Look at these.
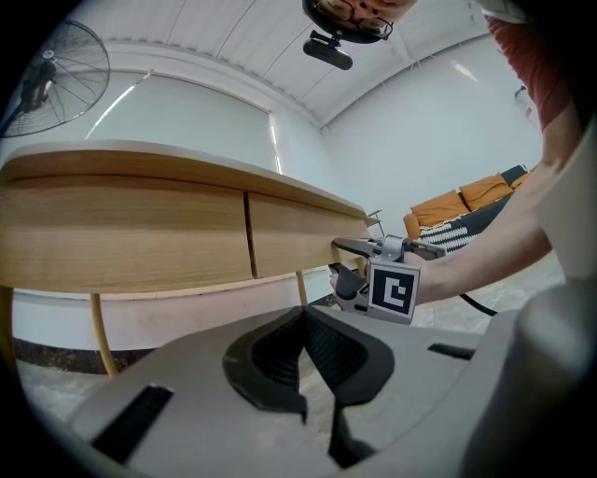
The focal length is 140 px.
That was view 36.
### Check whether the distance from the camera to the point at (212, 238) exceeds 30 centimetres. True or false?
False

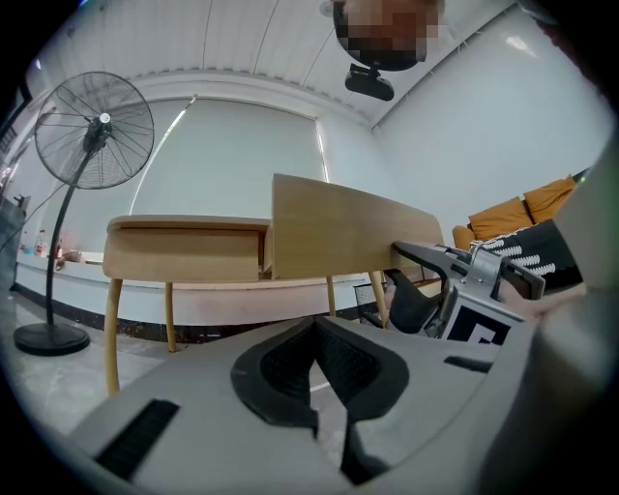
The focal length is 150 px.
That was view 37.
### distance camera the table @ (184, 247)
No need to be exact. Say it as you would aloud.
Twenty-six centimetres

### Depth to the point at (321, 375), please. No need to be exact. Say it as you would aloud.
Thirty-eight centimetres

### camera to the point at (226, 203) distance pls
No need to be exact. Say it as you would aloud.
One hundred one centimetres

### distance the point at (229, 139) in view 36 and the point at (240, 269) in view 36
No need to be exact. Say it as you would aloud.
One hundred forty-six centimetres

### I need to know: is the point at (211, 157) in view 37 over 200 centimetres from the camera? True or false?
False

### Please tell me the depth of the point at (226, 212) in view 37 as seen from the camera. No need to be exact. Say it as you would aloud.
Ninety-nine centimetres

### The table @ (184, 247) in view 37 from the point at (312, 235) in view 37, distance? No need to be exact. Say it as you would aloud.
Thirty centimetres

